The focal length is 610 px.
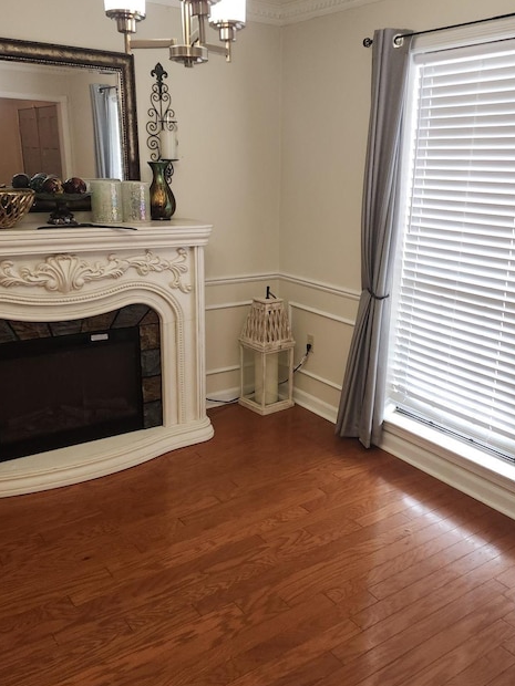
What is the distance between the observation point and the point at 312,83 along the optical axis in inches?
149

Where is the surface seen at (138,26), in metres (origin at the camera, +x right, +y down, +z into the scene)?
(-0.65, -1.74, 3.38)

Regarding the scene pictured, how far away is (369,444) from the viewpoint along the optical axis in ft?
11.7

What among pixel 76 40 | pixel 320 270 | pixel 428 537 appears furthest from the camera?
pixel 320 270

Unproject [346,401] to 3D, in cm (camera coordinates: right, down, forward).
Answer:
(53, 35, 364)

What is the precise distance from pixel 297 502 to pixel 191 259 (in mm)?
1490

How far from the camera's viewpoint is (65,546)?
271 centimetres

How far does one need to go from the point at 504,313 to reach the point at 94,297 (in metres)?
2.06

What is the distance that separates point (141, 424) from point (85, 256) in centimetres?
106

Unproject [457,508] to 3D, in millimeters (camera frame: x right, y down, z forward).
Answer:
(998, 824, 3016)

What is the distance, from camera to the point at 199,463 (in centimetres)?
346

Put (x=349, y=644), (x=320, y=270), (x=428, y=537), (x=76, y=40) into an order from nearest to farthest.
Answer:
1. (x=349, y=644)
2. (x=428, y=537)
3. (x=76, y=40)
4. (x=320, y=270)

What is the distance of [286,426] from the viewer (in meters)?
3.94

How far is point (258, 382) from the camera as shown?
13.7ft

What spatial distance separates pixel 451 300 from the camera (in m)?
3.13

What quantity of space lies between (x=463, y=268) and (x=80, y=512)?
222 centimetres

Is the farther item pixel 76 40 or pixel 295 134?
pixel 295 134

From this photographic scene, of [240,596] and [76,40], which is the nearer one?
[240,596]

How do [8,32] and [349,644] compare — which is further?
[8,32]

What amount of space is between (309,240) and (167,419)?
4.88 feet

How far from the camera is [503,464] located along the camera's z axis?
9.81 ft

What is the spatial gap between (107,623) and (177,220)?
222cm

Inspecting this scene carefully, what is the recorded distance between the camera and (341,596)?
2.39 metres
